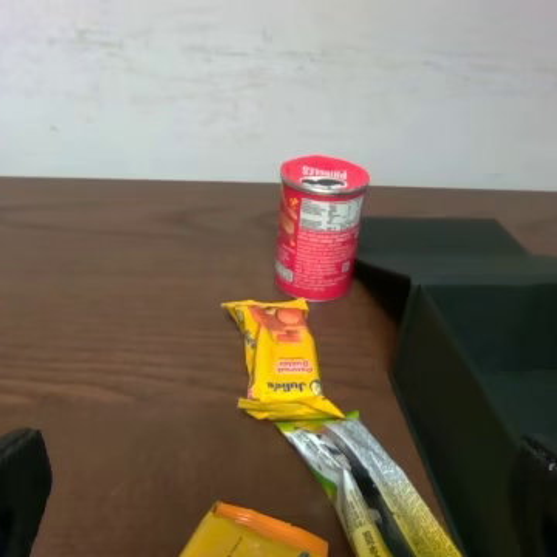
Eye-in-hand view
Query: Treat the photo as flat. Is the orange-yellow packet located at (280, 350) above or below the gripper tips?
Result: In the photo, the orange-yellow packet located at (280, 350) is above the gripper tips.
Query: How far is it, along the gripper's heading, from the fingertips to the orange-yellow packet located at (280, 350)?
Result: It's 7.8 in.
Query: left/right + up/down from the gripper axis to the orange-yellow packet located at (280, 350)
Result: Go 0.1 in to the right and 4.4 in down.
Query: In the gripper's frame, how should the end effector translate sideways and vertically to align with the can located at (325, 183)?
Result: The in-plane displacement from the gripper axis to the can located at (325, 183) amounts to 1.5 in to the right and 1.2 in down.
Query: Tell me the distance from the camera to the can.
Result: 15.1 in from the camera.
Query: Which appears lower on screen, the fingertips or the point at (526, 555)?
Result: In the picture, the point at (526, 555) appears lower than the fingertips.
